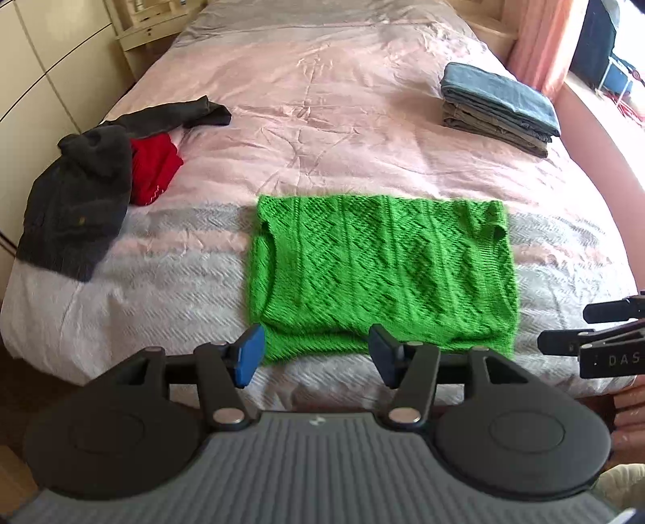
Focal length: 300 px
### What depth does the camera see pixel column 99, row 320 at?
Roughly 39.0 centimetres.

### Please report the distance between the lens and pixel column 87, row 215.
I'd estimate 44.3 centimetres.

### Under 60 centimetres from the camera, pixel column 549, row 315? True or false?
true

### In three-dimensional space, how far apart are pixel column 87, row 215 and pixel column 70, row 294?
The distance is about 15.6 centimetres.

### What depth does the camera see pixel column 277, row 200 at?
Maybe 49.1 centimetres.

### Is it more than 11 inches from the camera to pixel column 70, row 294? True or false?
true

